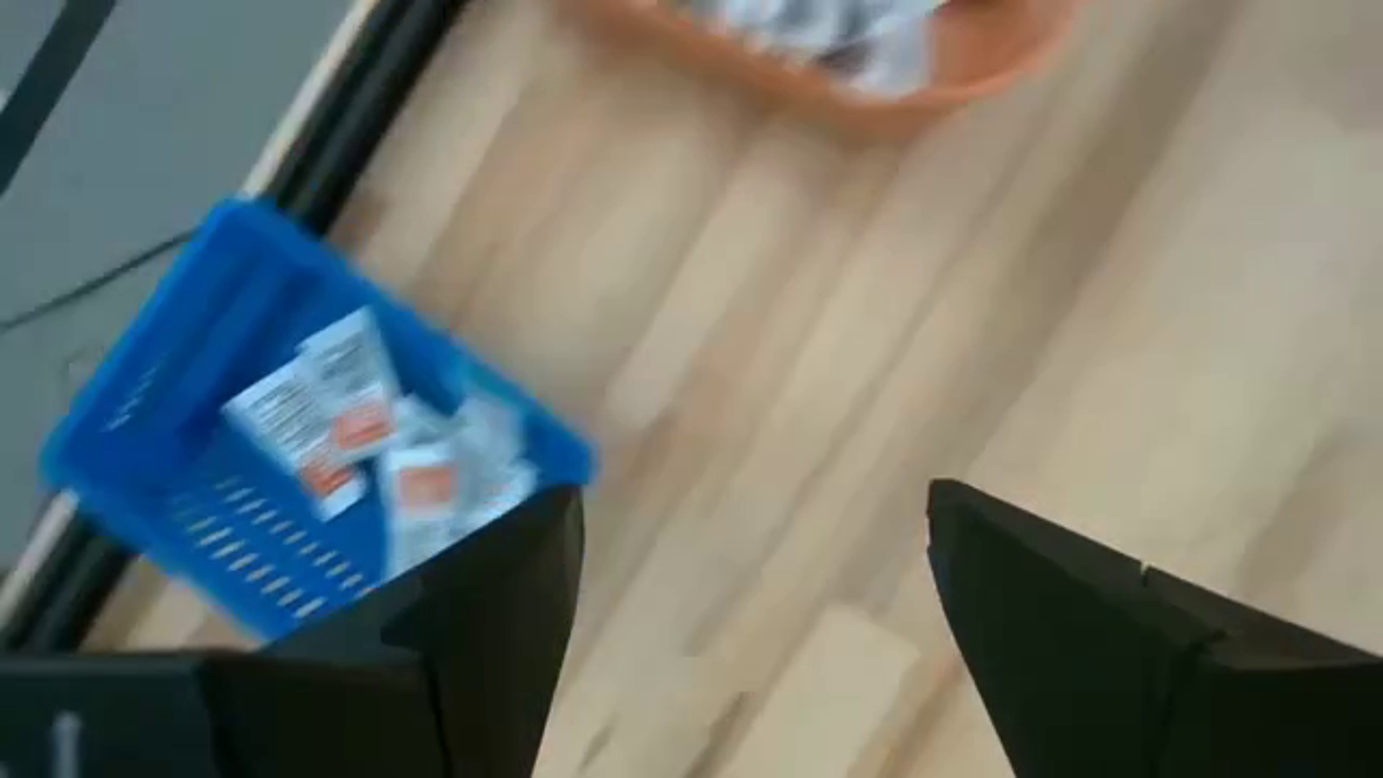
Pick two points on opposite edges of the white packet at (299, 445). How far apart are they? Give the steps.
Real size ≈ 6.1 cm
Edge pixels: (258, 384), (343, 511)
Apparent size = √((343 - 258)² + (511 - 384)²) = 153 px
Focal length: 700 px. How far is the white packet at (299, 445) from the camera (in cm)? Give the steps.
Depth = focal length × real size / apparent size = 700 × 6.1 / 153 = 27.9 cm
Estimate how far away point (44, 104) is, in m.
1.16
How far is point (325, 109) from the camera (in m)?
0.27
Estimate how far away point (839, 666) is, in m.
0.28
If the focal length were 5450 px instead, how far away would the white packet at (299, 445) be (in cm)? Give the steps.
Depth = focal length × real size / apparent size = 5450 × 6.1 / 153 = 217.3 cm
